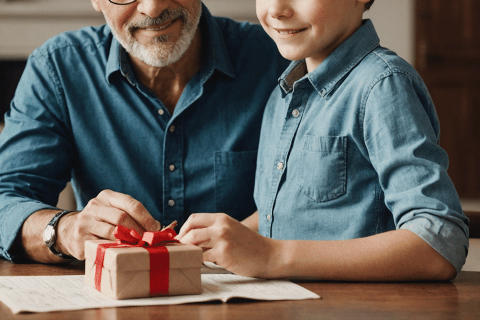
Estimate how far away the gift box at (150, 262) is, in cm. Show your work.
Opposite edges: (85, 262), (202, 262)
Real span ≈ 13.9 cm
Span in the image = 202 − 85 = 117 px
Focal length ≈ 740 px
Distance = focal length × real span ÷ span in the image = 740 × 13.9 ÷ 117 = 87.9 cm
